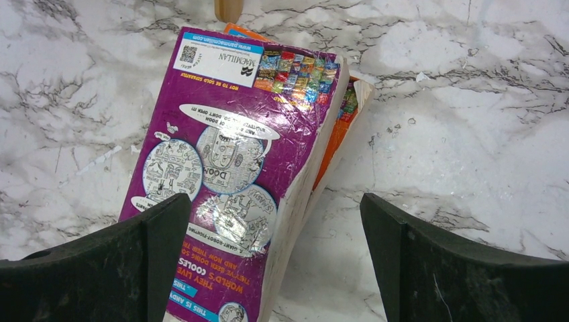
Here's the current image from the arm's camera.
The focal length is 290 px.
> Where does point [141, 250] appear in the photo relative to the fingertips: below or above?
below
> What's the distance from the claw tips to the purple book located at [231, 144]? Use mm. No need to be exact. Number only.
61
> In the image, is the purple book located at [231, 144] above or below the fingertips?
above
